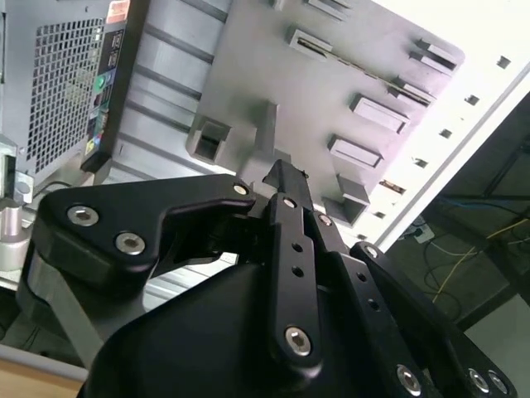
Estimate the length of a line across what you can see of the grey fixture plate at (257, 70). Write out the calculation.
Physical size ≈ 21.3 cm
Opposite edges: (216, 53), (414, 128)
Apparent size = √((414 − 216)² + (128 − 53)²) = 212 px
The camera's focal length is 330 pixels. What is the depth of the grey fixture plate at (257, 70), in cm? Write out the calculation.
Depth = focal length × physical size ÷ apparent size = 330 × 21.3 ÷ 212 = 33.2 cm
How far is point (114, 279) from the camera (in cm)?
6.9
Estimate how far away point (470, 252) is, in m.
1.473
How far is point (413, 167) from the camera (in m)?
0.373
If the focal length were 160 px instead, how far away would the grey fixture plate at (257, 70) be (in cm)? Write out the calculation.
Depth = focal length × physical size ÷ apparent size = 160 × 21.3 ÷ 212 = 16.1 cm
